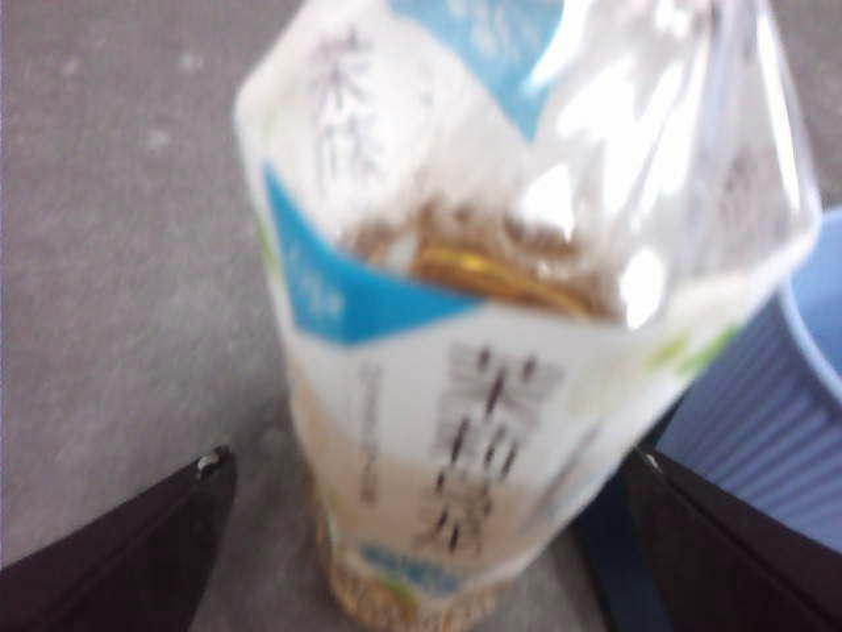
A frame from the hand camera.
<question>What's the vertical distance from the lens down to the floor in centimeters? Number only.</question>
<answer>21.4</answer>
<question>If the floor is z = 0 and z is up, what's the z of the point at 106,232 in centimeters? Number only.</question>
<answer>0.0</answer>
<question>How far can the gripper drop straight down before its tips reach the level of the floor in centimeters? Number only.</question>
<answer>9.9</answer>
